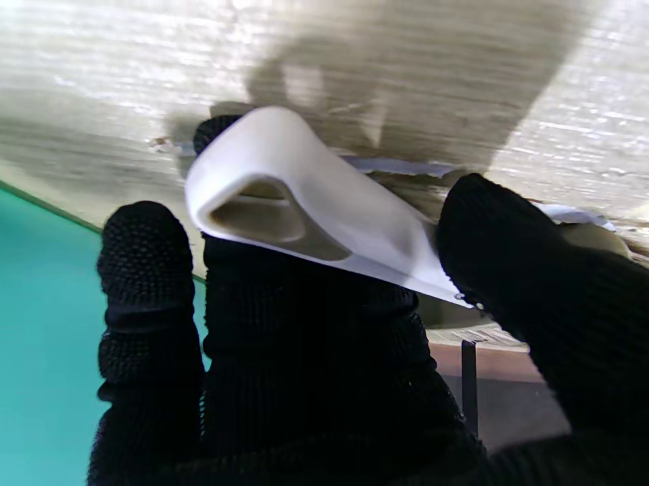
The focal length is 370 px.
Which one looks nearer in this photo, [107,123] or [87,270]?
[107,123]

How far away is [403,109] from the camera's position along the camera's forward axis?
70 millimetres

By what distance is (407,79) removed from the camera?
0.063m

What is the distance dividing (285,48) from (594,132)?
0.061 metres

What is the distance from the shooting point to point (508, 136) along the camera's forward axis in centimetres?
7.5

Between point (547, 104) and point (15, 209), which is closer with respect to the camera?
point (547, 104)

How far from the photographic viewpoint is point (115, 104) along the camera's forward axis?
0.074 m

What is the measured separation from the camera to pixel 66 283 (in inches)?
5.08

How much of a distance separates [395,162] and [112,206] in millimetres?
97

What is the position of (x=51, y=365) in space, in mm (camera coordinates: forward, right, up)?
(121, -93, -41)

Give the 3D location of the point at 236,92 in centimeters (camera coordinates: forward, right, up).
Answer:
(6.9, -1.7, 2.8)

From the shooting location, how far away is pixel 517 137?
75 mm

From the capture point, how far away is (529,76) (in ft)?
0.199

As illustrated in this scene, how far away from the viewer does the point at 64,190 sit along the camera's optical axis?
11.5 cm

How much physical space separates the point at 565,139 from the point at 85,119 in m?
0.101

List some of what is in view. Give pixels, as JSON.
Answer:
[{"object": "brush", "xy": [305, 202]}]

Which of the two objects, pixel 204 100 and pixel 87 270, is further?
pixel 87 270
